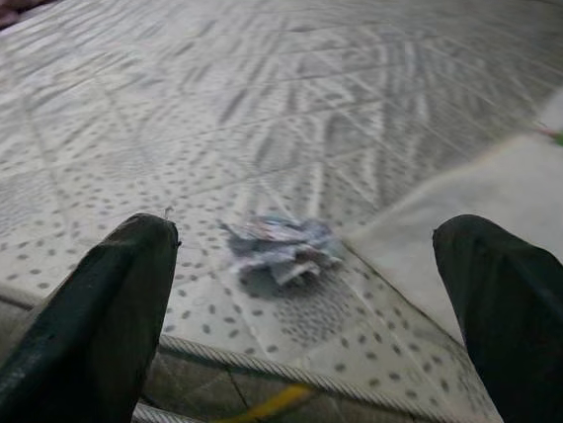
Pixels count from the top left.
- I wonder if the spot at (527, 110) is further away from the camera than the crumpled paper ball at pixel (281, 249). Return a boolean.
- True
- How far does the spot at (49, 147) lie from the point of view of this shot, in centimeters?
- Approximately 44.2 centimeters
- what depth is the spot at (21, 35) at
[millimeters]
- Approximately 638 millimeters
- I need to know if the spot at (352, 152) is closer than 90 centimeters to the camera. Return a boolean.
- True
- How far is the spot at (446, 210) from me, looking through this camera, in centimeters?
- Approximately 34.2 centimeters
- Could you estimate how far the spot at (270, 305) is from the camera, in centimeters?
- Approximately 33.1 centimeters
